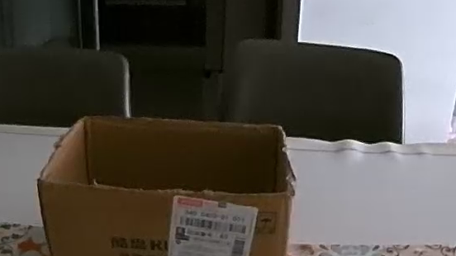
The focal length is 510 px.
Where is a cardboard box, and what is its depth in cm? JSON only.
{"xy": [211, 164], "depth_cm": 57.8}
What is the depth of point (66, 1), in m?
1.73
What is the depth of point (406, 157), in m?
0.85
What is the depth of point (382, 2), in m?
1.62
